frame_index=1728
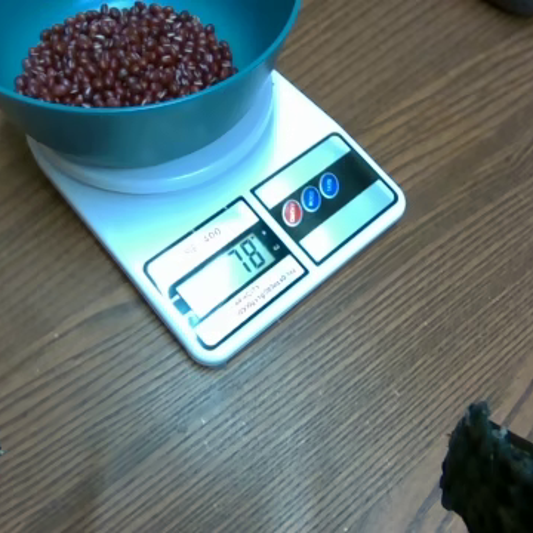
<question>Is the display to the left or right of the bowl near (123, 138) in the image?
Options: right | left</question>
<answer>right</answer>
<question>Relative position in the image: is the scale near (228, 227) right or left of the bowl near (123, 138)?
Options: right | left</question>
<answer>right</answer>
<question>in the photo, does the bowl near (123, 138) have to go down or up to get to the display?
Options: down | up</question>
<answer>down</answer>
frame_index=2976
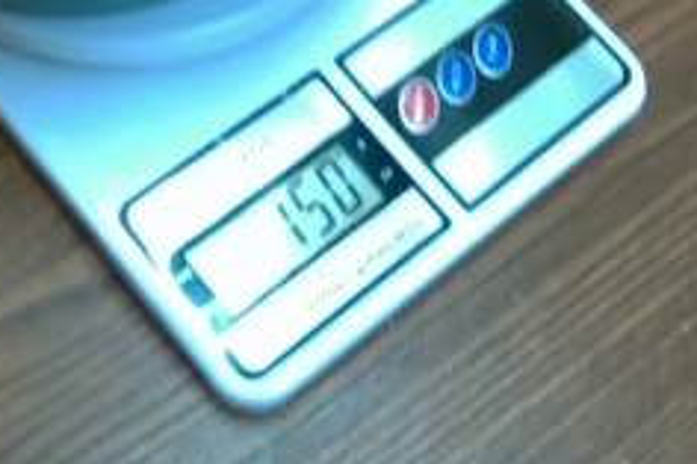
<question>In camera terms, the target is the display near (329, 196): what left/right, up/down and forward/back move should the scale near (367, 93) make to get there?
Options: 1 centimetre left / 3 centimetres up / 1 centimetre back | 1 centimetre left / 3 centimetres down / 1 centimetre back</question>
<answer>1 centimetre left / 3 centimetres down / 1 centimetre back</answer>
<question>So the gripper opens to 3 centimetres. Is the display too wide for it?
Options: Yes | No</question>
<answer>No</answer>
